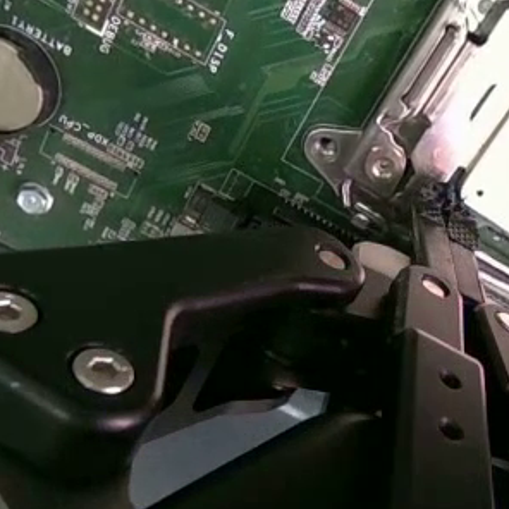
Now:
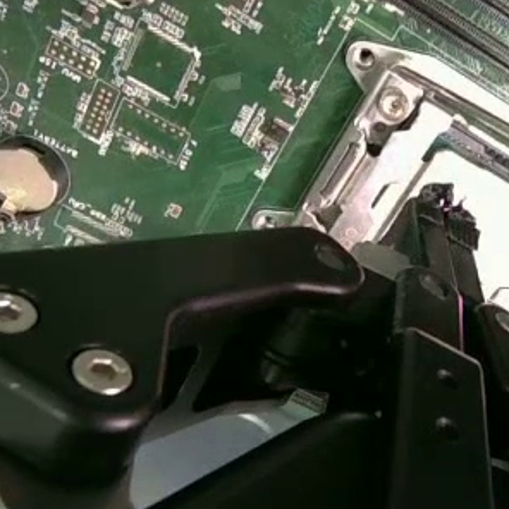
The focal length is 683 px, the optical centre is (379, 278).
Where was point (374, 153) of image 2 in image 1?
[477, 41]
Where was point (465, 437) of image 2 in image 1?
on the gripper
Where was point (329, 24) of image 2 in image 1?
out of view
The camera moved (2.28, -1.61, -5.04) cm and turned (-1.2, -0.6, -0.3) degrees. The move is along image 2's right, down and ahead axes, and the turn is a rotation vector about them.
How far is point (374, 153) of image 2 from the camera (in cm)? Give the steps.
In image 1: (477, 41)
Lens distortion: small
Corrected for the turn = (477, 41) rotated by (1.2, 0.6, 0.3) degrees = (486, 25)
Parallax in y = 25 − 153 = -128 px
Pixels from centre = 25 − 278 = -253 px
Depth = (focal length × move down − pixels from centre × move ahead) / parallax = (683 × (-1.61) − (-253) × (-5.04)) / (-128) = (-1099.63 − 1275.12) / (-128) = -2374.75 / (-128) = 18.6 cm
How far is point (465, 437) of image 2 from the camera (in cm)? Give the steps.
In image 1: it moves with the camera, so can't triangulate
Depth ≈ 8.3 cm
